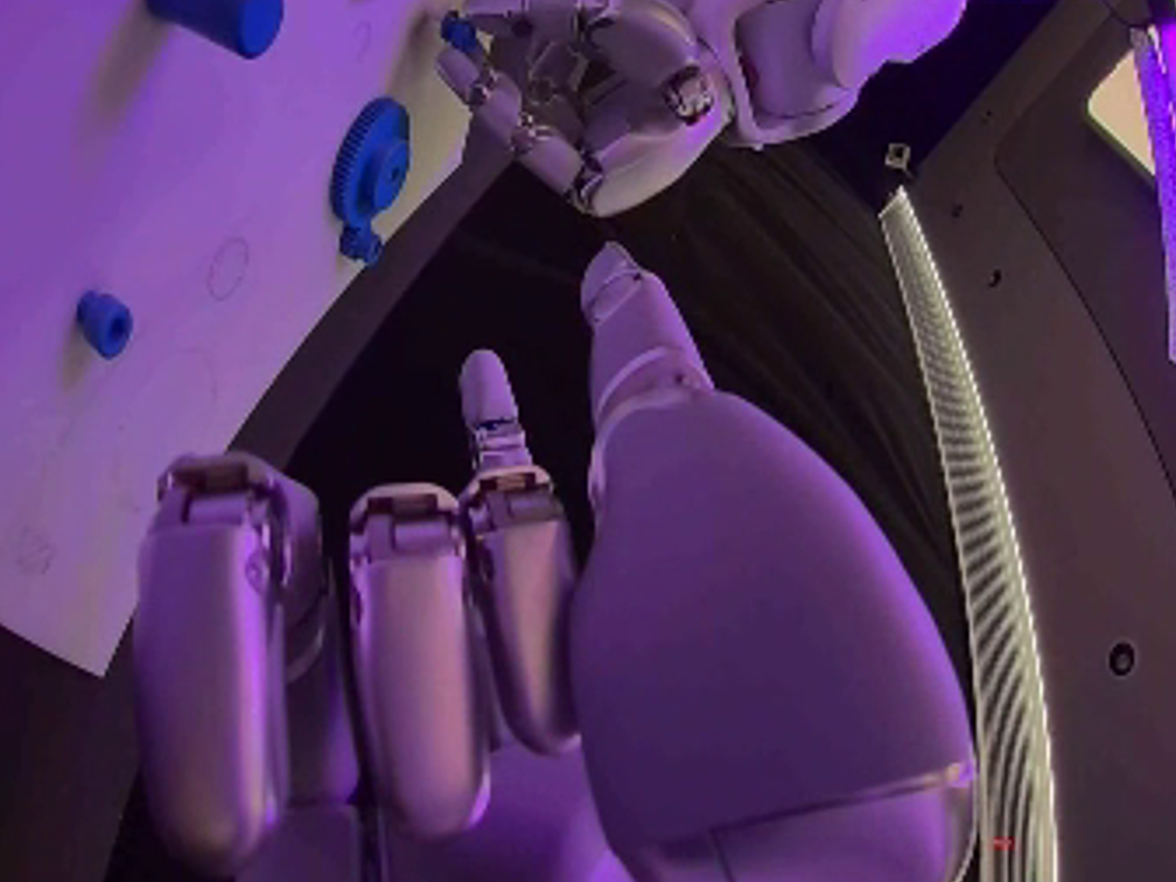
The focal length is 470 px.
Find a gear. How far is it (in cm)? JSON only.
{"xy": [369, 169], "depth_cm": 21.2}
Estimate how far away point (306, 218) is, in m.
0.195
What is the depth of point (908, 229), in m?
2.540
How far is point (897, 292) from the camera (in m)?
2.408
